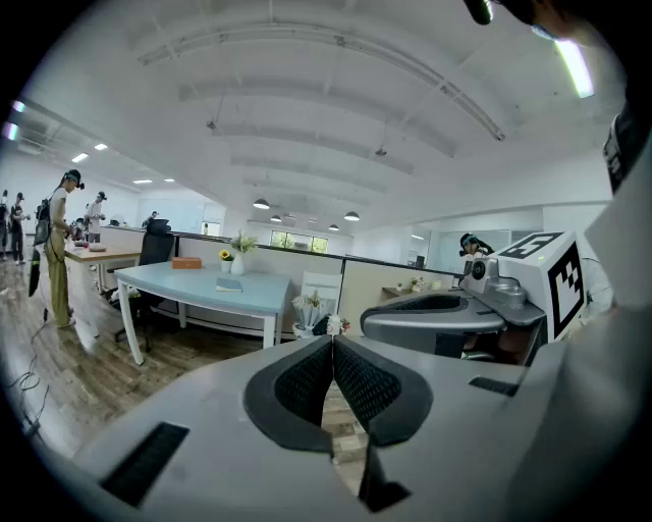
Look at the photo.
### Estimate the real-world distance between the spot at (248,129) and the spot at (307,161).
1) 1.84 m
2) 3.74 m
1

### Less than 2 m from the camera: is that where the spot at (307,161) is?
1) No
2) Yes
1

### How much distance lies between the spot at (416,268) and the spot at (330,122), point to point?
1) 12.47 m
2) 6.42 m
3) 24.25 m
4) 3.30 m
4

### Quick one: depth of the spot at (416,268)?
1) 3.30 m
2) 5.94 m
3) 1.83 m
3

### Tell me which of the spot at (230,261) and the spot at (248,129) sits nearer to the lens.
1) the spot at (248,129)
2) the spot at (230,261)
2

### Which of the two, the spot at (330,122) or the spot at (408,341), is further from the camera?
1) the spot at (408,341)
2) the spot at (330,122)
2

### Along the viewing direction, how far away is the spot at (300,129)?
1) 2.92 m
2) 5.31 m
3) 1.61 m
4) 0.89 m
1

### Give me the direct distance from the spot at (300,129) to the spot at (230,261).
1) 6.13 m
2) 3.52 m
2

